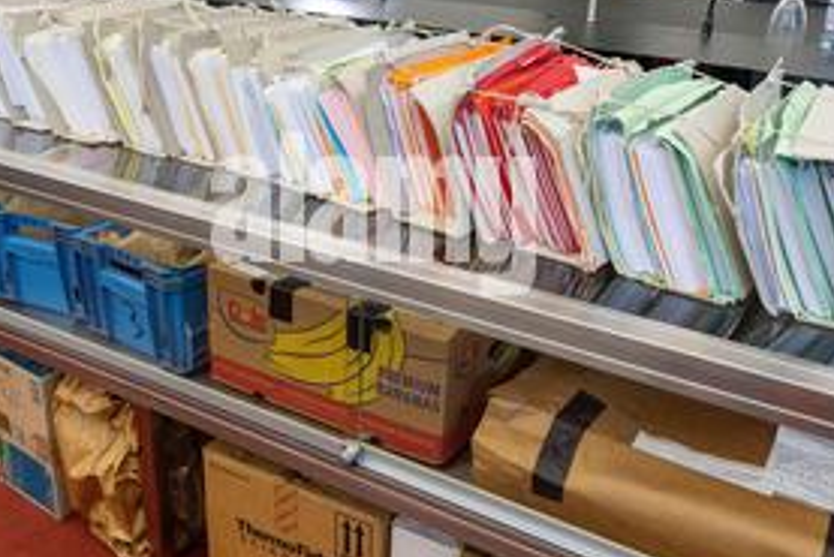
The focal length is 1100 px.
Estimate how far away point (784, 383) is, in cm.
120.0
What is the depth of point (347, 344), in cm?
161.1
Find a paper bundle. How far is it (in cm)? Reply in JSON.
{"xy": [666, 182], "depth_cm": 132.7}
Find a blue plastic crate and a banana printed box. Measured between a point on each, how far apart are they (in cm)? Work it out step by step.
Blue plastic crate: at (143, 302), depth ≈ 178.5 cm
Banana printed box: at (347, 362), depth ≈ 162.1 cm
Offset in the image plane ≈ 34.6 cm
Depth offset = 178.5 - 162.1 = 16.4 cm
Straight-line distance = √(offset in the image plane² + depth offset²) = √(34.6² + 16.4²) = 38.3 cm
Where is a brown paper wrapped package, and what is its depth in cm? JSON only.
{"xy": [727, 513], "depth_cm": 134.5}
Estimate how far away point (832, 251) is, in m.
1.274
